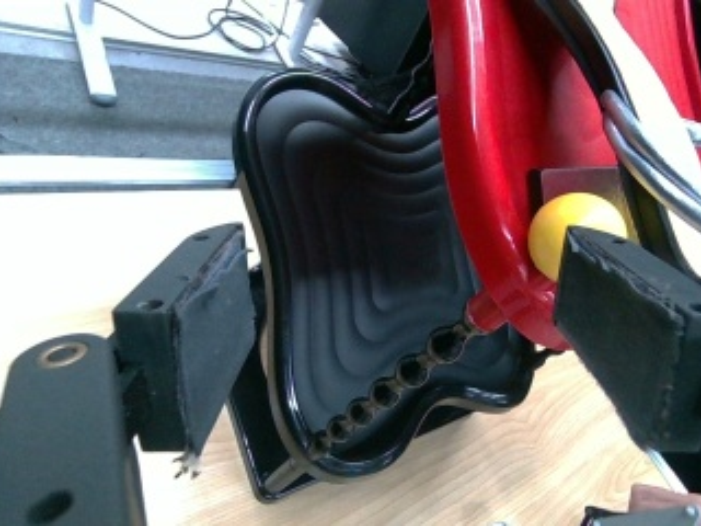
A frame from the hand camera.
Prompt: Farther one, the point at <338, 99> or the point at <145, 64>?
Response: the point at <145, 64>

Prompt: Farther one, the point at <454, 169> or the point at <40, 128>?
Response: the point at <40, 128>

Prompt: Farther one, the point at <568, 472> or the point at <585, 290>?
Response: the point at <568, 472>

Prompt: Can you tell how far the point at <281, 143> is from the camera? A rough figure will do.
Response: 35 cm

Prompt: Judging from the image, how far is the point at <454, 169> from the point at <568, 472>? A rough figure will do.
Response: 52 cm

